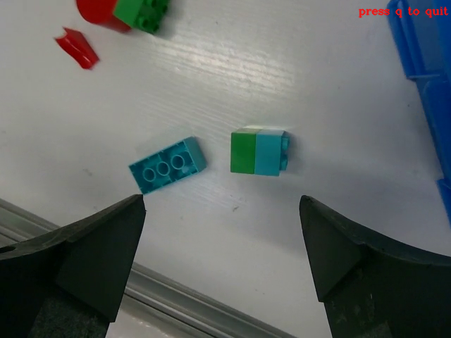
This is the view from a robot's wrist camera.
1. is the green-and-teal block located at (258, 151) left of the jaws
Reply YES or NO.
NO
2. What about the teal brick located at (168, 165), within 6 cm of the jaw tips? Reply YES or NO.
NO
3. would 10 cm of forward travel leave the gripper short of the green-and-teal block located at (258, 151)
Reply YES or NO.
NO
